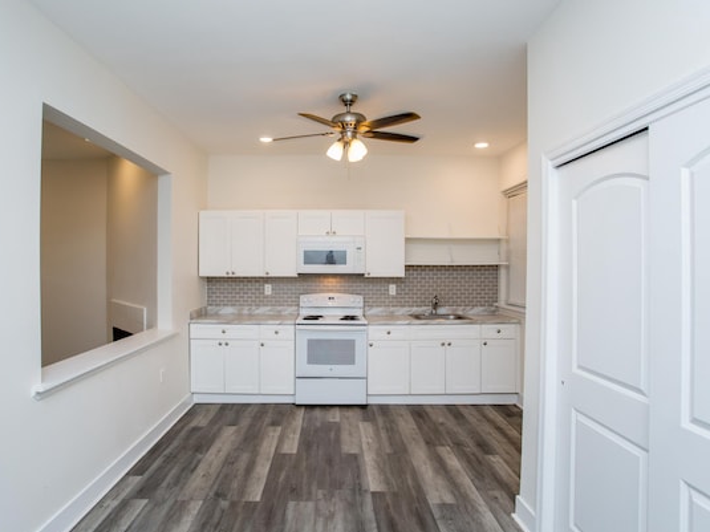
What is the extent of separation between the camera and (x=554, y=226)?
1.95 meters

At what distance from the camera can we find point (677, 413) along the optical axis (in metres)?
1.26

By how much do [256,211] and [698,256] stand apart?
3528 mm

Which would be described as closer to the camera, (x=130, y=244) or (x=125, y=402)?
(x=125, y=402)

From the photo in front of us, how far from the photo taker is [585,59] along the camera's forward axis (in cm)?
171

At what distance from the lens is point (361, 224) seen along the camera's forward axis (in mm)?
4041

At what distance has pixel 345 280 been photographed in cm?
433

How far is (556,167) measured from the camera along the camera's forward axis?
1.96 m

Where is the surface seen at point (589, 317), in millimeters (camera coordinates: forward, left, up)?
(1731, -1044, -234)

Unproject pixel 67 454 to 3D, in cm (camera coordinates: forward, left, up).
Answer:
(189, 159, -104)

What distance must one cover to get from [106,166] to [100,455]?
3331 mm

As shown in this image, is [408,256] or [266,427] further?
[408,256]

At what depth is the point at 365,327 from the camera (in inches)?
149

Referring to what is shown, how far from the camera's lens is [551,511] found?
1945 mm

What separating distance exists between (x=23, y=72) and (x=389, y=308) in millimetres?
3649

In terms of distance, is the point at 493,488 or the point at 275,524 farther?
the point at 493,488

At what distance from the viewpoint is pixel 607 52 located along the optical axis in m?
1.58

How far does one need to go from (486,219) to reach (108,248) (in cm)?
442

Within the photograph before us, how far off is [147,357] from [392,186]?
3080mm

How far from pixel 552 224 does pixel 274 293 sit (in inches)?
121

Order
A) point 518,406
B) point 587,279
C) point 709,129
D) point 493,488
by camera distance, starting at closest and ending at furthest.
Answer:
point 709,129 → point 587,279 → point 493,488 → point 518,406

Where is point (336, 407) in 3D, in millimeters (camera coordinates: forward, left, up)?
(3723, 202, -1451)

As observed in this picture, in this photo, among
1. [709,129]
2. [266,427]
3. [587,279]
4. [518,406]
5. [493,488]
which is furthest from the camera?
[518,406]
